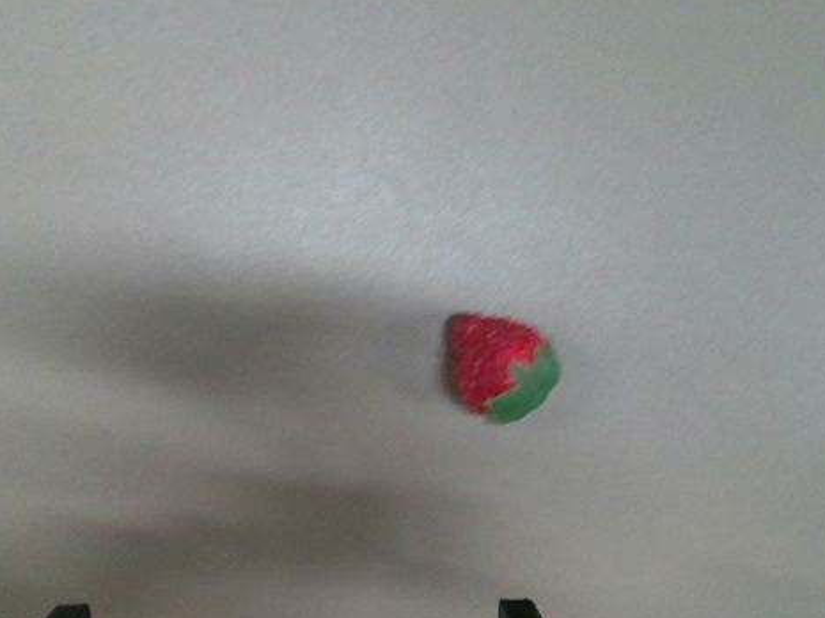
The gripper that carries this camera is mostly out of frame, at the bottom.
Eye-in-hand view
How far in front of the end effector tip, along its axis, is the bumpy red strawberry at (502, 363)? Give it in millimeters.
Roughly 55 mm.
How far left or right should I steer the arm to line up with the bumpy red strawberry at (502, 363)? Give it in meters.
Roughly 0.061 m right for the bumpy red strawberry at (502, 363).
